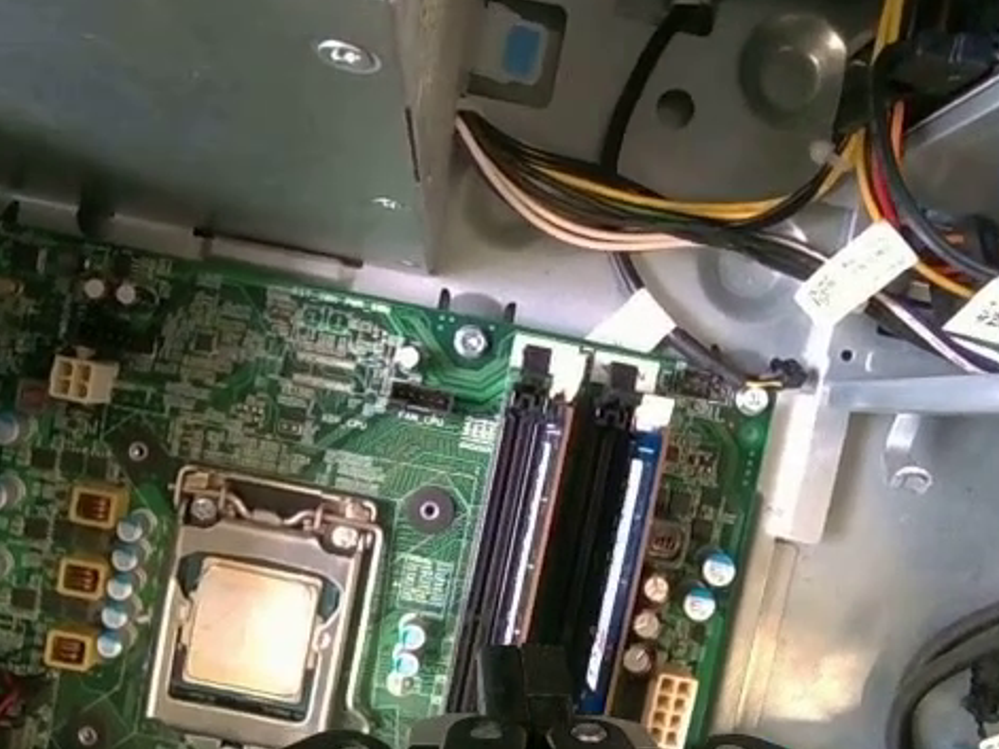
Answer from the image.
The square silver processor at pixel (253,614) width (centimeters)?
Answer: 3.0 centimeters
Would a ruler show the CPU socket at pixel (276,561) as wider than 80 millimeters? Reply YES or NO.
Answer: NO
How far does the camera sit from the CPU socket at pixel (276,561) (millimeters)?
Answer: 208 millimeters
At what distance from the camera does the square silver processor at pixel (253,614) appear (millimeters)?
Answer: 208 millimeters
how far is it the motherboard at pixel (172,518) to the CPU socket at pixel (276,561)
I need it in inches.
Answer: 1.1 inches
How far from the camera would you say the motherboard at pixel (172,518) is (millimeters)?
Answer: 210 millimeters
